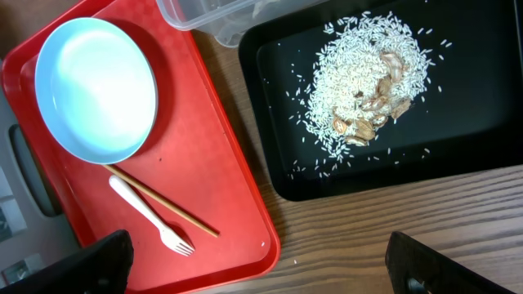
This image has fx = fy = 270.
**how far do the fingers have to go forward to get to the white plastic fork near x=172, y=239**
About 20.7 cm

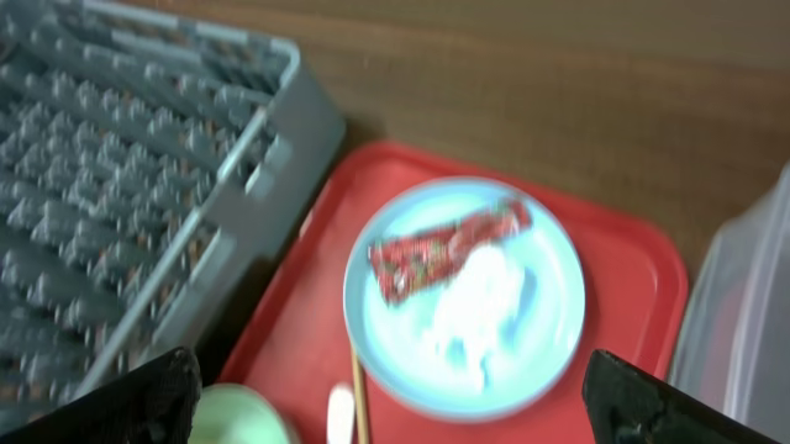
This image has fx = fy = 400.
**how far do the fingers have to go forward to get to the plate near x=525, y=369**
About 14.3 cm

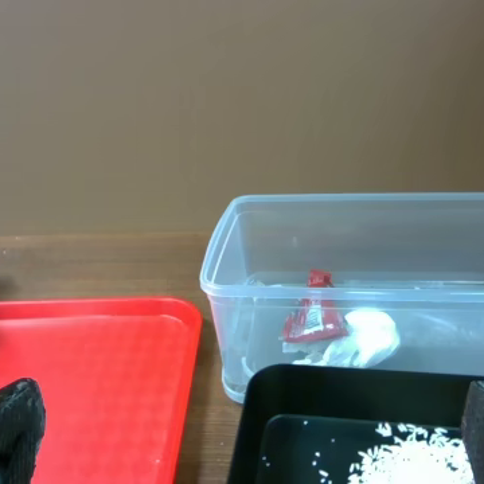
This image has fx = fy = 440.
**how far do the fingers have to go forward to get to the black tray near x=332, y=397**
About 16.6 cm

